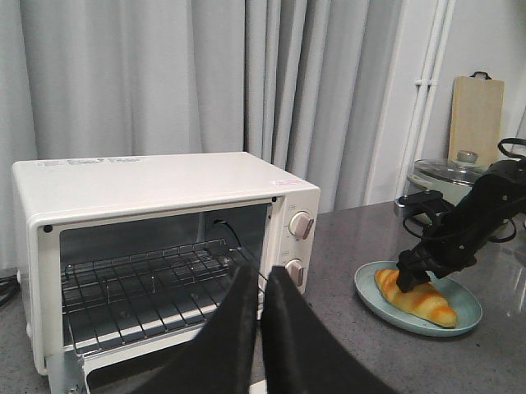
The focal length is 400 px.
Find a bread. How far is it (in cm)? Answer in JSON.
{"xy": [422, 301], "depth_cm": 63.3}
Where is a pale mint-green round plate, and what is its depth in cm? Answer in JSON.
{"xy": [463, 301], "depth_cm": 68.9}
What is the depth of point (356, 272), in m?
0.70
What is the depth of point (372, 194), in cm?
115.1
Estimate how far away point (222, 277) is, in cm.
61.8
